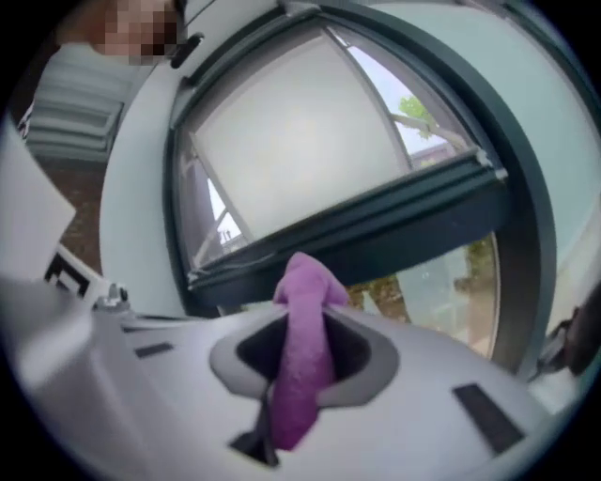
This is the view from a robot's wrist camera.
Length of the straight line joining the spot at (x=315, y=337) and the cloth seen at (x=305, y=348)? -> ~0.9 centimeters
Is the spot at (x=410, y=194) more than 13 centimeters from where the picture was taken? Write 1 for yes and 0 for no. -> 1
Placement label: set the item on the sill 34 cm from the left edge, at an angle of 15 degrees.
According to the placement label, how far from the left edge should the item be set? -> The item should be set 34 cm from the left edge.
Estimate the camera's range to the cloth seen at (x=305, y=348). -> ~7.6 centimeters
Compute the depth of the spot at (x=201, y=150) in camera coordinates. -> ~58.3 centimeters
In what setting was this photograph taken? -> Indoors, facing a window
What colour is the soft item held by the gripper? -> The item held by the gripper is purple.
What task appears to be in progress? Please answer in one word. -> Cleaning
